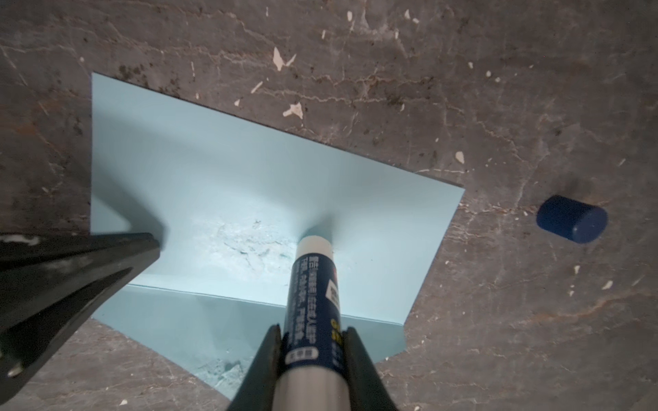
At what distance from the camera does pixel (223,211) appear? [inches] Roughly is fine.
About 5 in
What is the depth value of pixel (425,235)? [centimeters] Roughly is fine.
About 16 cm
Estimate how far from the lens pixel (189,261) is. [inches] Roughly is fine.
About 6 in
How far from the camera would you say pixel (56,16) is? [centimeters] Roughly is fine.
About 10 cm
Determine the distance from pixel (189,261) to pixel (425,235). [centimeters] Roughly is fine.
About 16 cm
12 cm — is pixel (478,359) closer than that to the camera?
Nope
